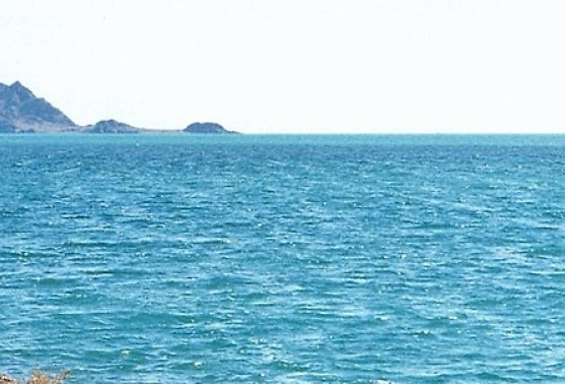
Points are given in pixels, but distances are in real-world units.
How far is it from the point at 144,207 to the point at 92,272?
29843mm

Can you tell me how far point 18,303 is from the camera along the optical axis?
32.0m

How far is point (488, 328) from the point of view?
29.3 m

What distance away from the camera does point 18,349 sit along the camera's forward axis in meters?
25.6

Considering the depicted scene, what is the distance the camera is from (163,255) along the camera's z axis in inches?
1734

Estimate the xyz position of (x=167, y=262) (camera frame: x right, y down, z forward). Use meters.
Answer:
(-3.80, 2.35, 41.98)

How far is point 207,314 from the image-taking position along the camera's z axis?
3085 cm

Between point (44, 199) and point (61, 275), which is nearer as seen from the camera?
point (61, 275)

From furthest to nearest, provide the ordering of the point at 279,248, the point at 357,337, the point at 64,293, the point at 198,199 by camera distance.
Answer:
the point at 198,199, the point at 279,248, the point at 64,293, the point at 357,337

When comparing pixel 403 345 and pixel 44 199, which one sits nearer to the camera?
pixel 403 345

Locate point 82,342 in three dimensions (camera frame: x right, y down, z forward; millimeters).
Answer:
(-4195, 3172, 26551)

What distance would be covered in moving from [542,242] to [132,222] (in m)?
18.9

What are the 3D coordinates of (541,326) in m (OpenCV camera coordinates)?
(6.21, 3.22, 29.79)

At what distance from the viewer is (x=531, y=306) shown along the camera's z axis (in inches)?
1302

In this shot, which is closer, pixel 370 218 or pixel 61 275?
pixel 61 275

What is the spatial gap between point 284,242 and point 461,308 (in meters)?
17.8

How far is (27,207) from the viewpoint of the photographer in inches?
2624

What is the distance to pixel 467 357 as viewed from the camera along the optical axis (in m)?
25.7

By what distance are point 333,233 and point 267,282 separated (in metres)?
17.3

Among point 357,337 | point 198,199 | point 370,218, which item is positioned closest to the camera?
point 357,337

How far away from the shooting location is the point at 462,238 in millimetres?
51744

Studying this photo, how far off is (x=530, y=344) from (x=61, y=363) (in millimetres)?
10085

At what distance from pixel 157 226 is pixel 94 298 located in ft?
76.1
